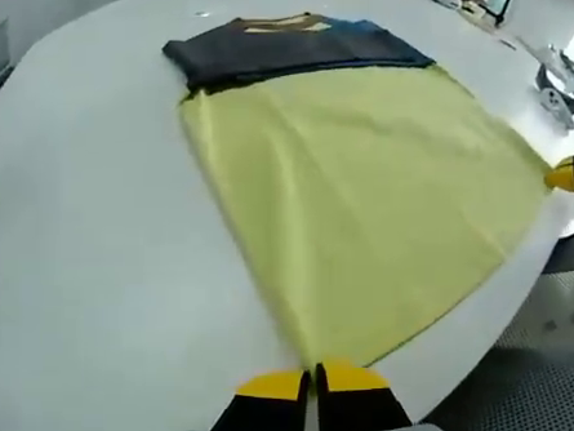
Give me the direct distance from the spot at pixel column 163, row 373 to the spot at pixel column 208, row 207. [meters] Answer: Around 0.101m.
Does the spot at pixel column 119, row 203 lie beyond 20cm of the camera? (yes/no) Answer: No
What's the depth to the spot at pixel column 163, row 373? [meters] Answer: The depth is 0.113m.
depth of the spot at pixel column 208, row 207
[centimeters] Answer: I'd estimate 16.5cm.
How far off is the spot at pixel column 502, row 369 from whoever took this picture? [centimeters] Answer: Somewhere near 11.8cm.
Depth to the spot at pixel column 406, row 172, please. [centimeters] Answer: Estimated at 19.3cm.
